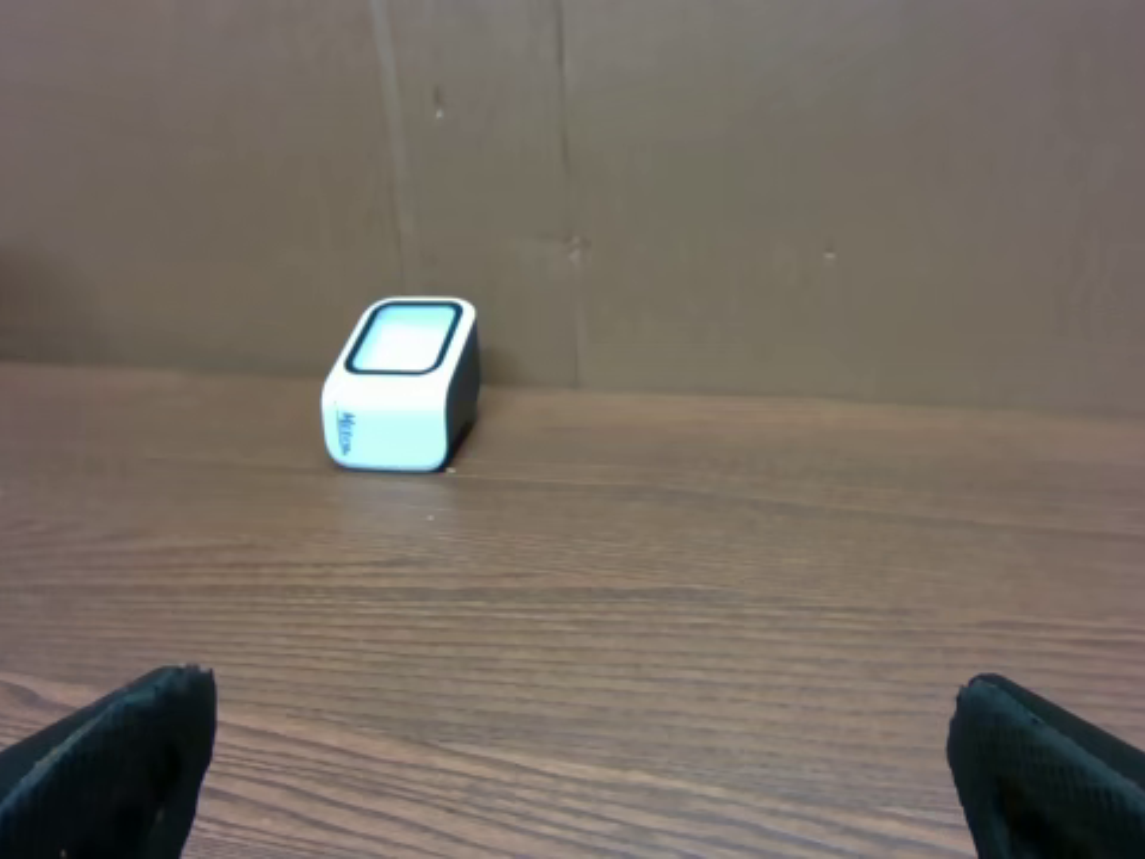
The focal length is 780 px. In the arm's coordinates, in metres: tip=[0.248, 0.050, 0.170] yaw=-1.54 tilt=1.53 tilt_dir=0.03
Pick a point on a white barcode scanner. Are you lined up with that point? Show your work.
White barcode scanner: pixel (404, 380)
Where the gripper would land if lowered straight down: below the picture
Offset right in the picture ~ -0.129 m
Offset up in the picture ~ 0.405 m
Picture right, in the arm's axes = (cos(yaw), sin(yaw)) = (cos(-1.54), sin(-1.54)) = (0.031, -1.000)
Picture up, in the arm's axes = (-sin(yaw), cos(yaw)) = (1.000, 0.031)
Move = offset right * picture right + offset up * picture up = -0.129 * (0.031, -1.000) + 0.405 * (1.000, 0.031) = (0.401, 0.142) m
Goal = tip + move = (0.248, 0.050) + (0.401, 0.142) = (0.649, 0.192) m
Length of the move = sqrt(0.401**2 + 0.142**2) = 0.425 m
Lined up (within 0.02 m)? 0.425 >= 0.02, so no
